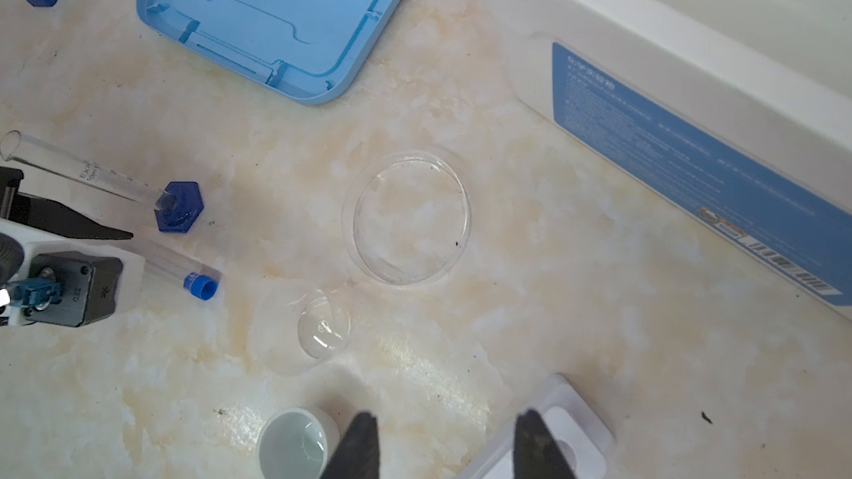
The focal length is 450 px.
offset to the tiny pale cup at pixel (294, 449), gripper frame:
Left 0.089 m, down 0.179 m, forward 0.119 m
